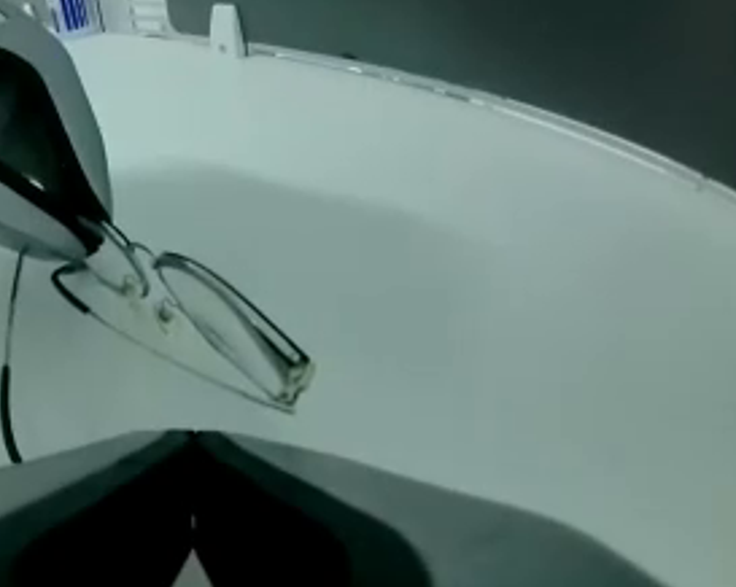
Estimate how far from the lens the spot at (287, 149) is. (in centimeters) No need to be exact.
Somewhere near 27 cm.

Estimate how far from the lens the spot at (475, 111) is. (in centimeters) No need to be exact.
Somewhere near 34 cm.

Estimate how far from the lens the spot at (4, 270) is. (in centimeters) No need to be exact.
Somewhere near 16 cm.

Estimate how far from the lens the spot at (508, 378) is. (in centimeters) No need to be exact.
Somewhere near 18 cm.

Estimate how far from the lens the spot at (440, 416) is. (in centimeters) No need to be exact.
Somewhere near 16 cm.

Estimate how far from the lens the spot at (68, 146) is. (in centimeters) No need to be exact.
Somewhere near 12 cm.

